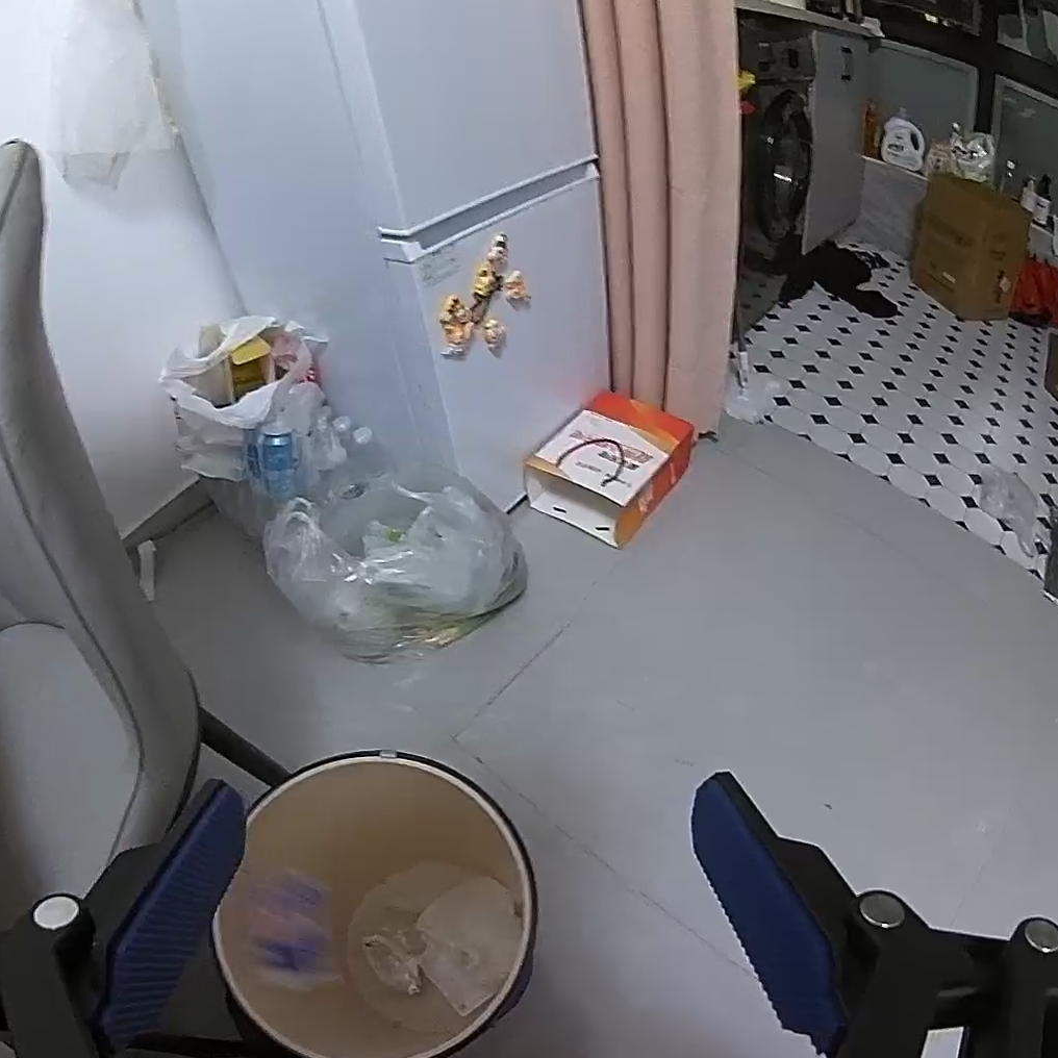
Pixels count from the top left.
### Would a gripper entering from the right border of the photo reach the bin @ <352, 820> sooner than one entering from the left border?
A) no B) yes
A) no

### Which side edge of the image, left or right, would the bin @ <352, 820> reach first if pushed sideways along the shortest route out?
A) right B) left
B) left

